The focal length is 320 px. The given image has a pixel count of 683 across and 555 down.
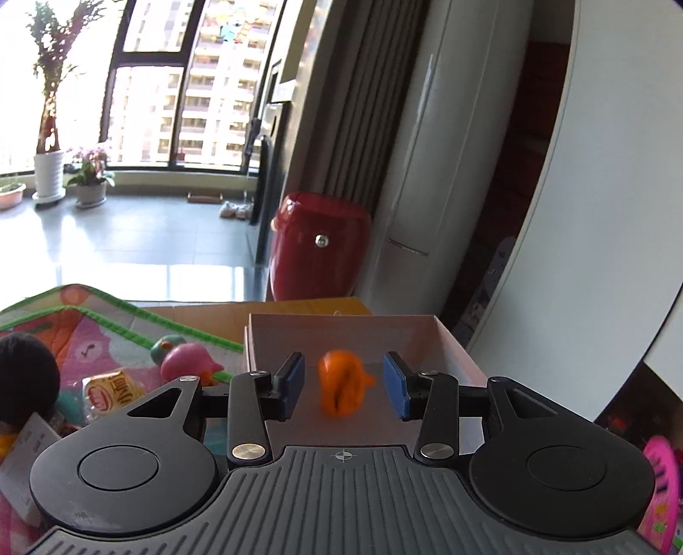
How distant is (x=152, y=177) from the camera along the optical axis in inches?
87.73

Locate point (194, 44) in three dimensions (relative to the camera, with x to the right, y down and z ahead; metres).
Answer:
(-1.216, -1.936, 1.861)

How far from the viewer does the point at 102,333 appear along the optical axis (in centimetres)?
26.9

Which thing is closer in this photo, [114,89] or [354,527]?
[354,527]

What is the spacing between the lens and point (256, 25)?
6.468 feet

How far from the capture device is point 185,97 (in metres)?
2.09

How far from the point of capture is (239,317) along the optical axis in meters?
0.37

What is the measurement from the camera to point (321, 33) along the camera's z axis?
2.537ft

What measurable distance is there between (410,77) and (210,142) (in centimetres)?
209.7

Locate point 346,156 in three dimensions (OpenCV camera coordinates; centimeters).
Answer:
(0.9, -41.1, 99.8)

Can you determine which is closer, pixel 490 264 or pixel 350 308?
pixel 350 308

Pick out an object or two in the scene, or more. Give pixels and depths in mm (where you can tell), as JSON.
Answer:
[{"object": "red bin", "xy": [320, 248], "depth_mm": 772}, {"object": "white cardboard box", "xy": [453, 346], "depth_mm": 304}, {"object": "snack packet", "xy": [111, 391], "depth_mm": 174}, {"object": "blurred orange soft toy", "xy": [342, 384]}, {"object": "pink duck toy", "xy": [188, 359], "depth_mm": 243}, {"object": "colourful play mat", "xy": [107, 325], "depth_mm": 280}]

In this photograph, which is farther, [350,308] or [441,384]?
[350,308]

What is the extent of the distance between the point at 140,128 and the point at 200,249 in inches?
57.97

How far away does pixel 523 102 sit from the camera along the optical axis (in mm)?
943

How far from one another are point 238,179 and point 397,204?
6.584ft

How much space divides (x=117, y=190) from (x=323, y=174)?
2170 mm

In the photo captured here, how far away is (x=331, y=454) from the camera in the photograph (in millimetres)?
63
